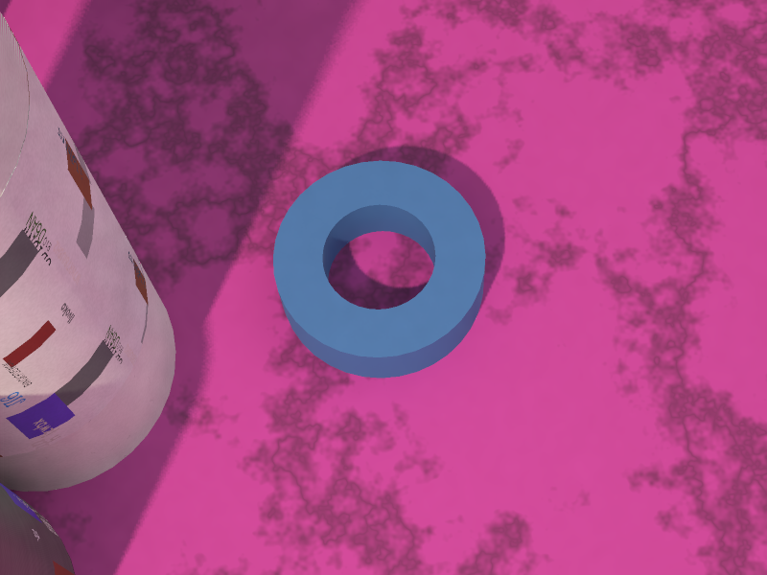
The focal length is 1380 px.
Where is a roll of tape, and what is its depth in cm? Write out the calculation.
Position in the image: (359, 214)
Opposite edges: (379, 161), (379, 377)
Span in pixels = 377 - 161 = 216 px
Physical span ≈ 6.3 cm
Depth = focal length × physical span / span in pixels = 1380 × 6.3 / 216 = 40.2 cm
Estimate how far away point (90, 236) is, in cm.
30.6
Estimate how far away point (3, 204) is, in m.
0.257
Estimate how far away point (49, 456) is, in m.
0.360
